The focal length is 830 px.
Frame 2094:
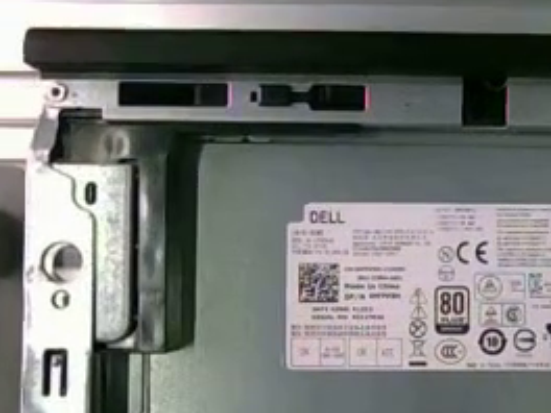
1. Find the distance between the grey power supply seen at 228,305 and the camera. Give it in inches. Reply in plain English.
Around 8.5 inches.
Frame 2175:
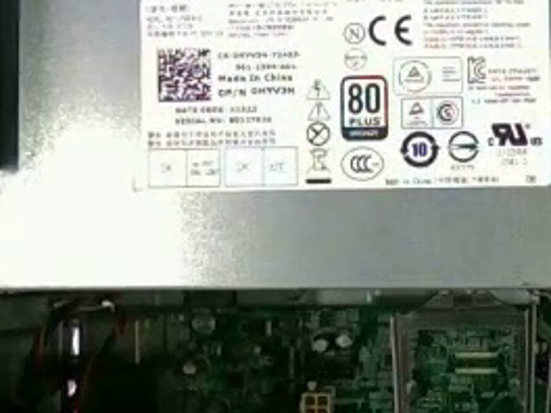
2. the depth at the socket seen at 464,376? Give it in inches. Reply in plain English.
About 11.3 inches.
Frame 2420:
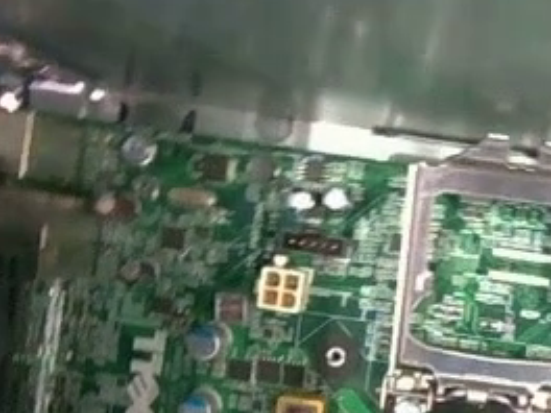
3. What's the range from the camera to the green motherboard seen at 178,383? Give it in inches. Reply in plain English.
I'd say 8.3 inches.
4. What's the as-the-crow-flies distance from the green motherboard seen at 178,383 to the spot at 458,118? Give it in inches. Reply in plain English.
It's about 3.8 inches.
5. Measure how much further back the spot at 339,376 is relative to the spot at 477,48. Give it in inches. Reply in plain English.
It's 3.4 inches farther away.
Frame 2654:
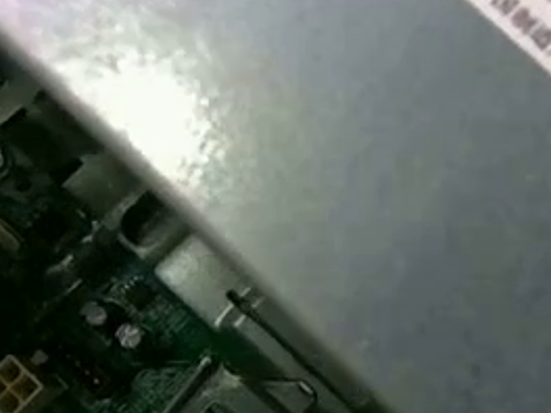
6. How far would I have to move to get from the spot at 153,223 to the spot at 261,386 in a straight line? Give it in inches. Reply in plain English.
approx 1.8 inches
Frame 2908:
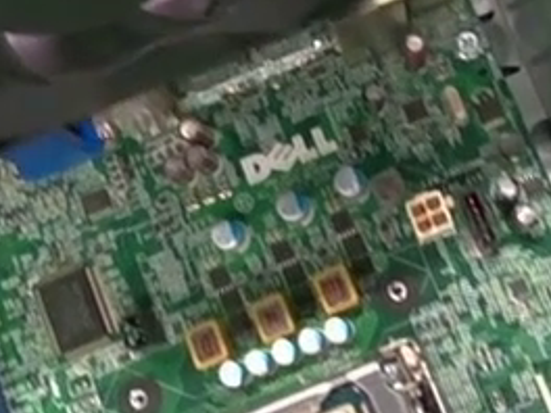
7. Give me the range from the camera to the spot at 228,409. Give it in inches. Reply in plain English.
Estimated at 8.8 inches.
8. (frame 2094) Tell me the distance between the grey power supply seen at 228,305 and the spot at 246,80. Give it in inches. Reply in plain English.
It comes to 2.2 inches.
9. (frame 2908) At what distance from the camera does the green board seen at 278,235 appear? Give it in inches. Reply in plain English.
It's 9.0 inches away.
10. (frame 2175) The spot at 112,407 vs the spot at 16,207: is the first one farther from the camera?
Yes
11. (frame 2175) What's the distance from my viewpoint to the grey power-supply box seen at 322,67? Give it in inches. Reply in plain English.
6.3 inches from the camera.
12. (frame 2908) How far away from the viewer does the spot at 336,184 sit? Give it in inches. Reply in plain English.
Its depth is about 8.7 inches.
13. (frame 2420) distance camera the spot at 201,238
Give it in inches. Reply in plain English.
8.3 inches, roughly.
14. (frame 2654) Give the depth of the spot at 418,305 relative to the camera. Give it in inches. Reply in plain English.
1.6 inches, roughly.
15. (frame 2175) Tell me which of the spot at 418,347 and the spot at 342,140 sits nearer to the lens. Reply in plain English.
The spot at 342,140 is in front.
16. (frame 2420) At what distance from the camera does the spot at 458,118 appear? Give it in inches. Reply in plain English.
I'd estimate 6.8 inches.
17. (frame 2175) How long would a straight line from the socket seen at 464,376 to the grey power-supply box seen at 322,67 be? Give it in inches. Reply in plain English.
roughly 6.5 inches
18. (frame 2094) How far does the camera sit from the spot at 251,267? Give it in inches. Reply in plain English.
It's roughly 8.5 inches from the lens.
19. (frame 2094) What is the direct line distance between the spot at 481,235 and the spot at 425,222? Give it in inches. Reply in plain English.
My estimate is 0.6 inches.
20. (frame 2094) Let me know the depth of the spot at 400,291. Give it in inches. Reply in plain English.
8.2 inches or so.
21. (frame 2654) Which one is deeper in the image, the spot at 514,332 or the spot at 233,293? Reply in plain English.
the spot at 233,293
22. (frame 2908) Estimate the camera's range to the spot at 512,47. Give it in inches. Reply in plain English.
It's roughly 9.2 inches from the lens.
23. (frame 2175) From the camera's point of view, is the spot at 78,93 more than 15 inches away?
No
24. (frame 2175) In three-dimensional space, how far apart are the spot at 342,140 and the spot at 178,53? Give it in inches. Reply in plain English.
Straight line: 1.4 inches.
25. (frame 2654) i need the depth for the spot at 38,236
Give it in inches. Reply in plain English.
Roughly 7.6 inches.
